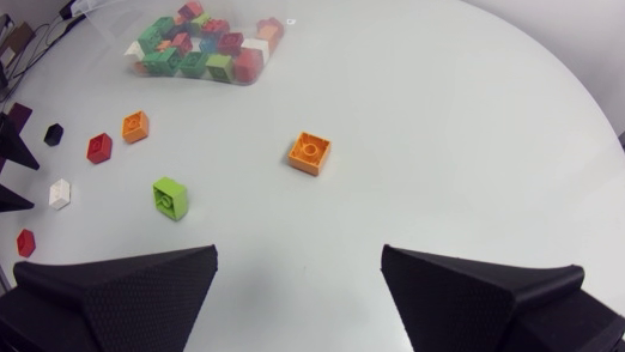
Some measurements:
required jaw opening for the orange brick (cm)	3.5
the orange brick observed depth (cm)	27.3
